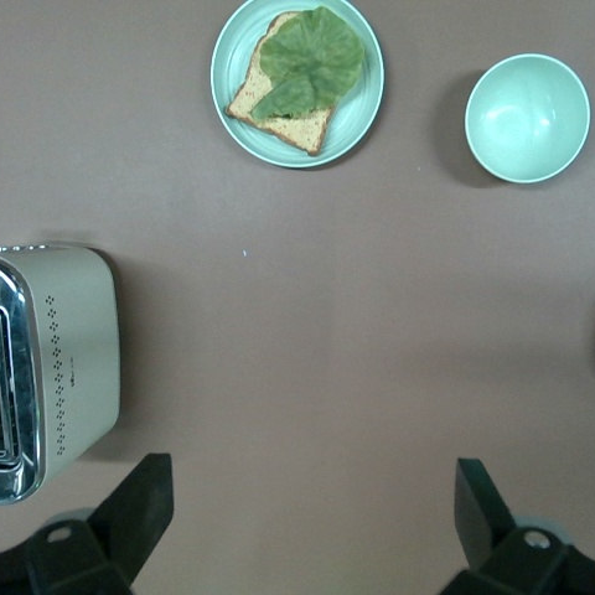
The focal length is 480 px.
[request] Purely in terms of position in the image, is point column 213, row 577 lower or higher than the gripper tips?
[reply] lower
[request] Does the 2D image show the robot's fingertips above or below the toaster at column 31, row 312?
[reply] below
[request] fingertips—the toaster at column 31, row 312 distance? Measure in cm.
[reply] 40.2cm
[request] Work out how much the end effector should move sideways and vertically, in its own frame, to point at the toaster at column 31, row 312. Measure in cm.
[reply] 28.3cm left, 2.8cm up
